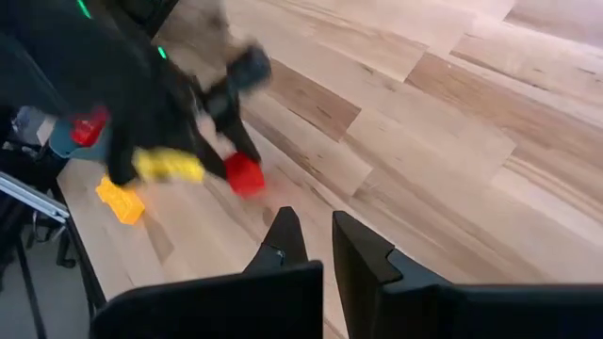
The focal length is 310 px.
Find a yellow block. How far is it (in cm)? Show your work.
Pixel: (122, 199)
Edges: (111, 207), (128, 190)
Size in pixels = √((128 - 111)² + (207 - 190)²) = 24 px
Physical size ≈ 3.4 cm
Distance from the camera = focal length · physical size / size in pixels = 310 · 3.4 / 24 = 43.9 cm
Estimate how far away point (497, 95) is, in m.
0.264
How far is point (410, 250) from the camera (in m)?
0.262
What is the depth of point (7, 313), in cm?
207.2
